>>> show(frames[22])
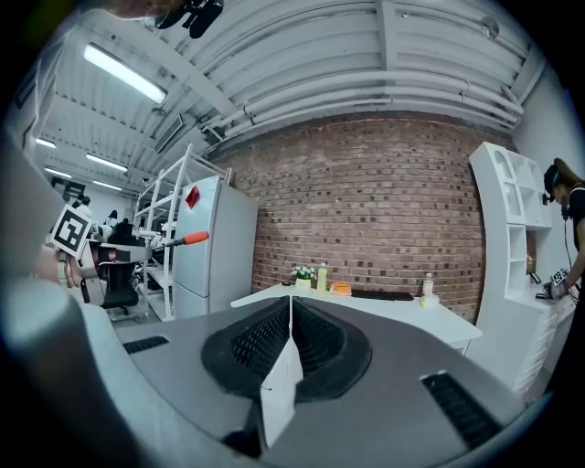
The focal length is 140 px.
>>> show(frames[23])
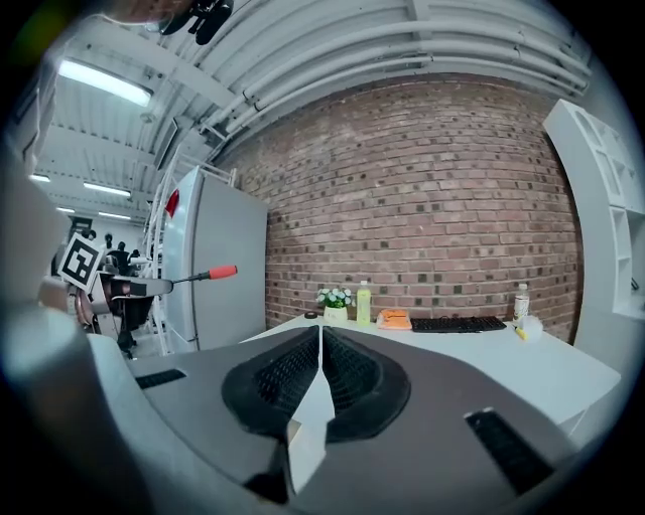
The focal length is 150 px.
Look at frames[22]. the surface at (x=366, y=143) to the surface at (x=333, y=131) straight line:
0.38 m.
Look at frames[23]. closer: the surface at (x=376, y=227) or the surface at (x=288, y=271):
The surface at (x=376, y=227).
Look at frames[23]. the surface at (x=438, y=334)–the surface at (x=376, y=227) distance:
0.59 m.
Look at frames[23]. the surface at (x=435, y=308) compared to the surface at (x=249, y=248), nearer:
The surface at (x=435, y=308).
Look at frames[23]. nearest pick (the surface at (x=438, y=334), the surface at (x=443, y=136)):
The surface at (x=438, y=334).
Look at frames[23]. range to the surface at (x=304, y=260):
0.97 m.
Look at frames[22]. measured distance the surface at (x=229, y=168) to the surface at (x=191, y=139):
0.95 m.
